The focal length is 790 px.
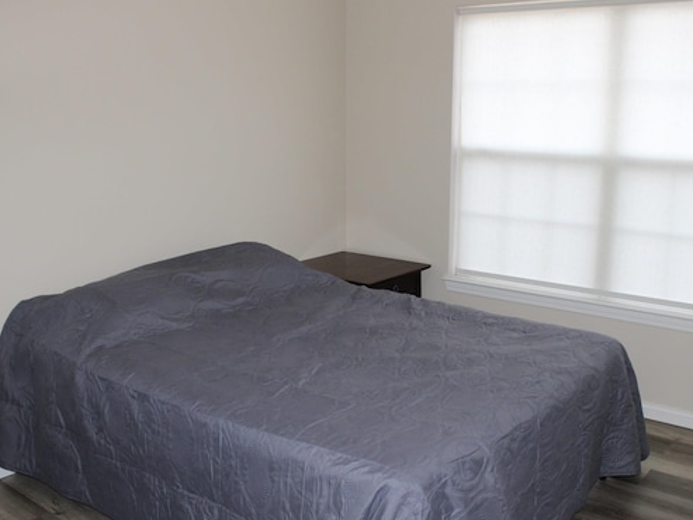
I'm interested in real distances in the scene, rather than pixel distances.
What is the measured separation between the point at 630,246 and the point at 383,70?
166 cm

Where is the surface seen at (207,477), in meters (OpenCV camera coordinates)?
(-0.41, 0.65, 2.35)

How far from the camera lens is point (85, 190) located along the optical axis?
3.29m

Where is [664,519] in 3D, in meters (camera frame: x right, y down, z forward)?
(1.15, 0.94, 2.80)

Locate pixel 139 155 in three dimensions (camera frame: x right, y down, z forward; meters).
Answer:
(-0.90, -0.46, 3.48)

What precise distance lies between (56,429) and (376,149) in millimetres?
2372

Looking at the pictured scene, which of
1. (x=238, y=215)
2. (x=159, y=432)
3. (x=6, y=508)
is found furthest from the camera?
(x=238, y=215)

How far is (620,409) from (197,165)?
2173mm

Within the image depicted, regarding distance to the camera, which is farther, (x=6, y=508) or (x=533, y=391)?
(x=6, y=508)

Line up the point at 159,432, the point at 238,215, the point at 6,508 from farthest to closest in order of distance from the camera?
1. the point at 238,215
2. the point at 6,508
3. the point at 159,432

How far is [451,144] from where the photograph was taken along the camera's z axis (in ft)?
13.7

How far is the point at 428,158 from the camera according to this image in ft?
14.0

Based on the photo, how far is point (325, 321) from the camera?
3224 millimetres

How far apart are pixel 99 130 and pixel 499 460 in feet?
7.06

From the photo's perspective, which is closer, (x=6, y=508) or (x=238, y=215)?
(x=6, y=508)

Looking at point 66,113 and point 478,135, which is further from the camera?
point 478,135

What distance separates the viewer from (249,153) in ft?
13.2

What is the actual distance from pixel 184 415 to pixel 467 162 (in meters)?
2.32

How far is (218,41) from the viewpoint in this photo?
377 cm

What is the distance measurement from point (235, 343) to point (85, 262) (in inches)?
33.6

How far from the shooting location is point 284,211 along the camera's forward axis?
168 inches

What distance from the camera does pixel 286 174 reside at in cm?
424

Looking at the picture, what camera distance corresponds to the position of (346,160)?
182 inches
